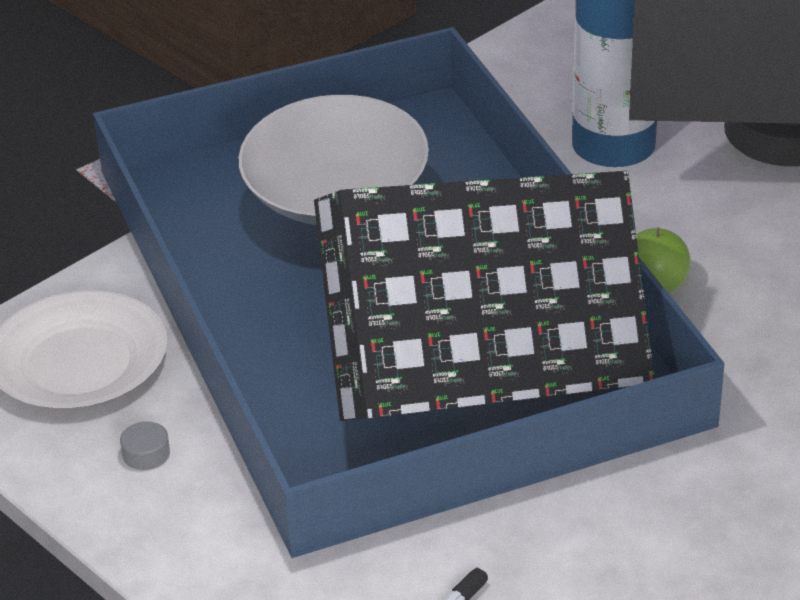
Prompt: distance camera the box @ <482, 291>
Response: 1.71 m.

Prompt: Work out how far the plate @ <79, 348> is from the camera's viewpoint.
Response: 1.90 m.

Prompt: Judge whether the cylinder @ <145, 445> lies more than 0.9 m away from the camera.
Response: Yep.

